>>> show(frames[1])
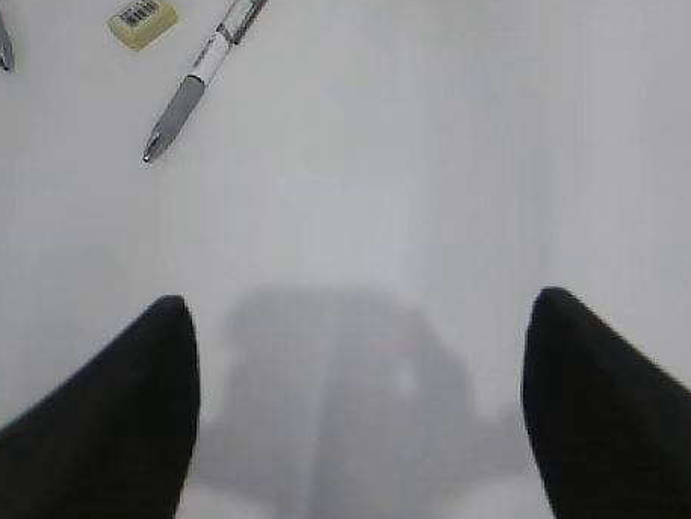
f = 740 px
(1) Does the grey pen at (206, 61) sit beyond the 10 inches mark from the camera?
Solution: yes
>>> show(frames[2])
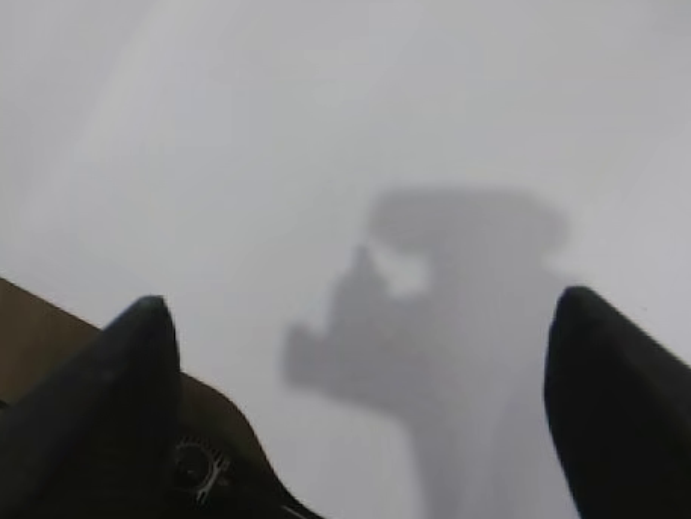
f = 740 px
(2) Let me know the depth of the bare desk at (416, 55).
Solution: ~14.4 inches
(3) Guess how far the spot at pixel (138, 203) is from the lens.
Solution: ~14.1 inches
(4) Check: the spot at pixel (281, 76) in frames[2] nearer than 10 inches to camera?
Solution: no
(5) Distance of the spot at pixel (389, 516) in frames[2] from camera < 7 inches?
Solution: no
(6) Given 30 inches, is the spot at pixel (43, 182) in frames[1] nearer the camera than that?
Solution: yes
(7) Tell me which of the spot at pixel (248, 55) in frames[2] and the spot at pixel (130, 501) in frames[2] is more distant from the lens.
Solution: the spot at pixel (248, 55) in frames[2]
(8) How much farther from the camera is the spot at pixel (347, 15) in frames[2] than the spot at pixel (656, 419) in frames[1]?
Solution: 11.7 inches
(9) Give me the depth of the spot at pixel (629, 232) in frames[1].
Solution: ~14.2 inches
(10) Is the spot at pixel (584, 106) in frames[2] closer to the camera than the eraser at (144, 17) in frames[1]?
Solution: yes
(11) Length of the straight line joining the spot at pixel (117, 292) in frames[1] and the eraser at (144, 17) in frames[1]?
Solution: ~6.2 inches
